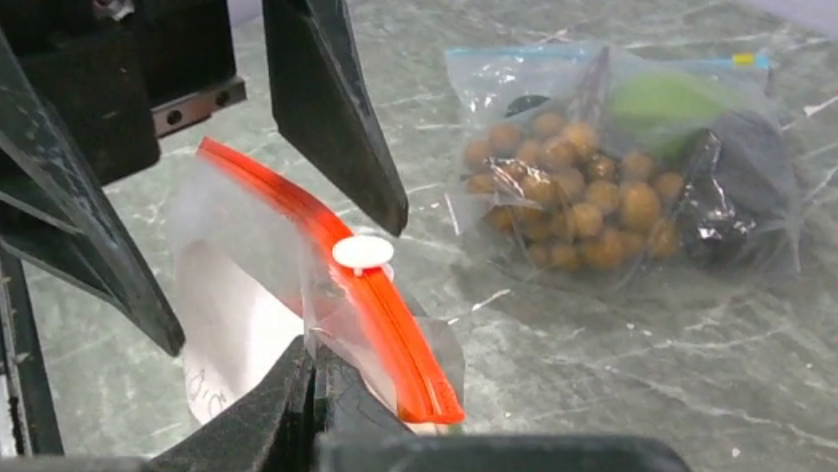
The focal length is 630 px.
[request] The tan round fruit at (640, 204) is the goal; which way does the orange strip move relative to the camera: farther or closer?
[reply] Farther.
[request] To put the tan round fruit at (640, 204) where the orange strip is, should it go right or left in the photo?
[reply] Left.
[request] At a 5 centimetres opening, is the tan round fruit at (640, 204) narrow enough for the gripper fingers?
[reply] Yes.
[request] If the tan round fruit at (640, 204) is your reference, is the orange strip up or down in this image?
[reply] Down.
